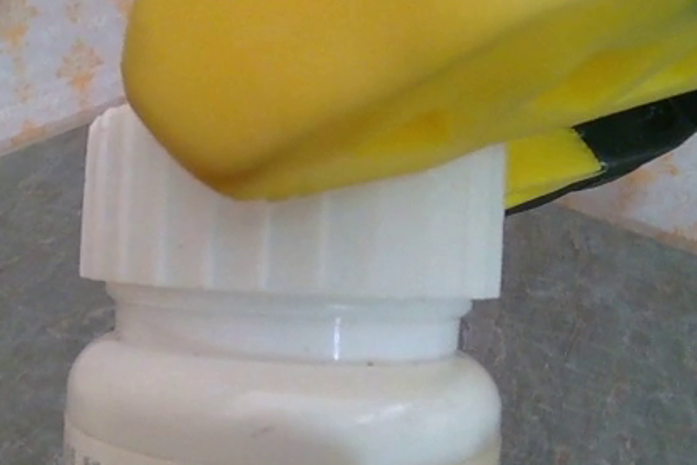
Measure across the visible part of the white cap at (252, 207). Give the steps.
Physical size ≈ 4.1 cm
Edge pixels: (85, 191), (501, 232)
Size in pixels = sqrt((501 - 85)^2 + (232 - 191)^2) = 418 px
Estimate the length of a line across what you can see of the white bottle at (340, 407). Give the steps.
Physical size ≈ 4.2 cm
Edge pixels: (68, 397), (499, 413)
Size in pixels = sqrt((499 - 68)^2 + (413 - 397)^2) = 431 px
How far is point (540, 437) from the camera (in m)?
0.370
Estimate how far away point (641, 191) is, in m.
0.610
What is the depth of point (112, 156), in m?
0.063
